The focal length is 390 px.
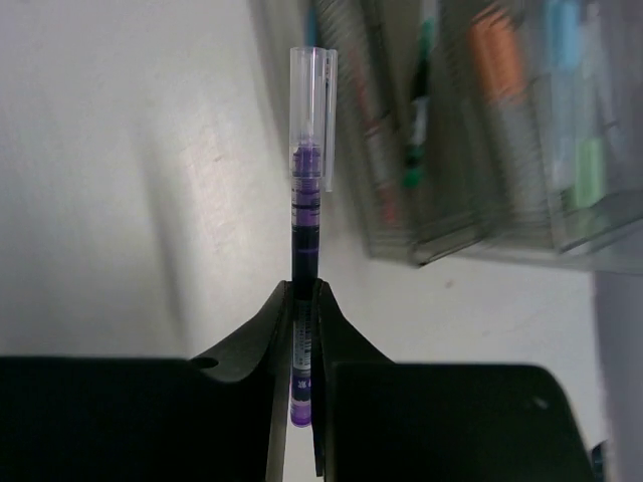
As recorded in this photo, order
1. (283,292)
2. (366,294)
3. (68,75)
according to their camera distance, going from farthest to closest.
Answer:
(366,294)
(68,75)
(283,292)

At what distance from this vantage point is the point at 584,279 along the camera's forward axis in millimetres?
470

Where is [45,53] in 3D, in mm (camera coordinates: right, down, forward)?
(-164, -115, 231)

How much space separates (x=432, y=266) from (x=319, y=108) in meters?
0.270

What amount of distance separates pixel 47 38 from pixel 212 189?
5.05 inches

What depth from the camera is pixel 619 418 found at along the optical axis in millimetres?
503

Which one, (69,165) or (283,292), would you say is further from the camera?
(69,165)

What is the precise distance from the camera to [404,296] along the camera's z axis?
35.4 centimetres

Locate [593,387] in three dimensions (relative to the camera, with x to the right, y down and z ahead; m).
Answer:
(0.341, 0.176, 0.488)

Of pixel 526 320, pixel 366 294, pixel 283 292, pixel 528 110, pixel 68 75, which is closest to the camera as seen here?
pixel 283 292

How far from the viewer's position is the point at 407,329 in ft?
1.173

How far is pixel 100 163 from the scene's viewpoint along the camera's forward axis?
247 mm

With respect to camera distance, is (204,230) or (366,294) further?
(366,294)

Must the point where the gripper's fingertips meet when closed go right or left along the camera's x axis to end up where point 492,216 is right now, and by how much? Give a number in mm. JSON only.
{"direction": "right", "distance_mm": 107}

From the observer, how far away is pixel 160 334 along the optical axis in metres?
0.267

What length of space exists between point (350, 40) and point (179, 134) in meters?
0.136

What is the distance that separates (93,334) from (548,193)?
27.7cm

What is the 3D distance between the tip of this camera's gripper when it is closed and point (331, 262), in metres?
0.172

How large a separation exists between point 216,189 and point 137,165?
0.174 feet

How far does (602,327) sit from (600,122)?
33.8 centimetres

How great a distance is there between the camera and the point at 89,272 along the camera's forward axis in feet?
0.810

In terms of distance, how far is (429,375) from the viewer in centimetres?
3.3

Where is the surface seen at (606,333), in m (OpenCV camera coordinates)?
(0.361, 0.110, 0.493)

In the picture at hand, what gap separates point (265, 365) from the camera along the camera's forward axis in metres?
0.074

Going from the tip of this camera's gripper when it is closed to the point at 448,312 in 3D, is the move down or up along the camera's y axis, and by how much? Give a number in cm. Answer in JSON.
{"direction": "down", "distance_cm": 4.7}

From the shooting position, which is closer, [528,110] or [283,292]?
[283,292]

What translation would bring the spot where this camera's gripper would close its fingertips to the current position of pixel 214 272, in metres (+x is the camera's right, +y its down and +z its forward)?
(-0.070, 0.002, 0.131)
